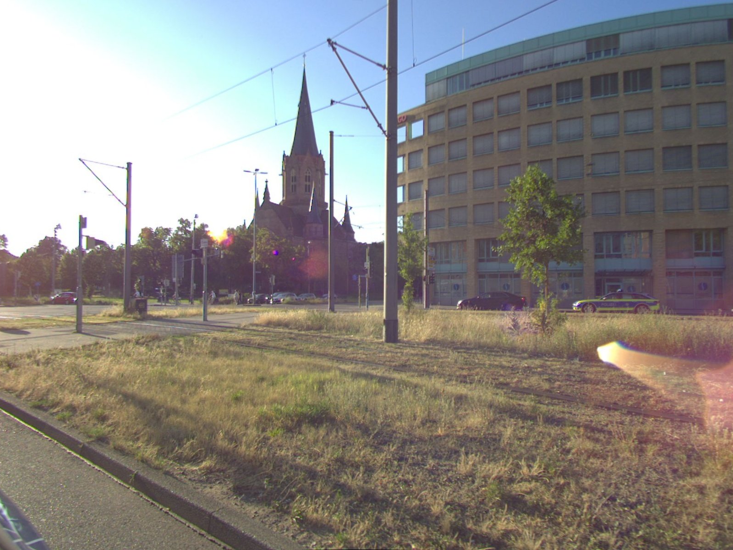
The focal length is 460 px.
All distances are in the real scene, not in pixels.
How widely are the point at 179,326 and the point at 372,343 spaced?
957 cm

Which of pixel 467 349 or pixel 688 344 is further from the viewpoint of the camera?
pixel 467 349

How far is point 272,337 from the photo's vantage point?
13507 mm

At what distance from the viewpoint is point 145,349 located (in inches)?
418

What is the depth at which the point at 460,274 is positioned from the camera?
4895 centimetres

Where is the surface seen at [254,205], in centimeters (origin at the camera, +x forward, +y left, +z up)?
(5035, 1239, 751)

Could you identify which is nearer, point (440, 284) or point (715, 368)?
point (715, 368)

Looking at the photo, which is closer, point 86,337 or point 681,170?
point 86,337

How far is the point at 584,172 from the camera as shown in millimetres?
42196

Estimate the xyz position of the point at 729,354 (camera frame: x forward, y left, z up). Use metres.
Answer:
(7.69, -6.03, -1.28)

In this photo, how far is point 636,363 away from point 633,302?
75.0 feet

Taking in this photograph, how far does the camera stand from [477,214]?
1866 inches

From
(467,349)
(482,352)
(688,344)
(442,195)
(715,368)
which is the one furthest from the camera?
(442,195)

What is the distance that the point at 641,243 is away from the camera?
41.0m

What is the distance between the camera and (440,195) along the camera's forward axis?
5032 cm

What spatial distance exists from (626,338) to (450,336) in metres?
4.32

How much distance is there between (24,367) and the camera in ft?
24.8

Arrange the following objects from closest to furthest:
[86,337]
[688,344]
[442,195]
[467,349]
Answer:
[688,344], [467,349], [86,337], [442,195]

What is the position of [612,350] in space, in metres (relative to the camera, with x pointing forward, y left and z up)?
(8.85, -4.72, -1.41)

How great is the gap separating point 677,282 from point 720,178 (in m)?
9.06

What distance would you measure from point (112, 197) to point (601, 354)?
2124 centimetres

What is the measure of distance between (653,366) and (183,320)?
18.7m

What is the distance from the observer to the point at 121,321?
2032 cm
